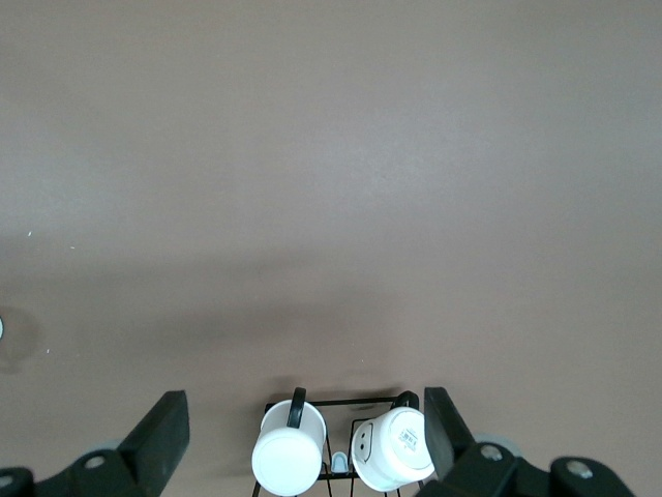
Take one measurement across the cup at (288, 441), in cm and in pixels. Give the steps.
Real size ≈ 7.9 cm
Edges: (259, 434), (321, 449)
Apparent size = sqrt((321 - 259)^2 + (449 - 434)^2) = 64 px
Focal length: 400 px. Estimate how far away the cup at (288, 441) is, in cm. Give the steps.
Distance = focal length * real size / apparent size = 400 * 7.9 / 64 = 49.4 cm
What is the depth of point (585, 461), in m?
0.10
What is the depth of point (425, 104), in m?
0.58
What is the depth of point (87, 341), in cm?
62.7
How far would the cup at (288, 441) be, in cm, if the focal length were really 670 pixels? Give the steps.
Distance = focal length * real size / apparent size = 670 * 7.9 / 64 = 82.7 cm
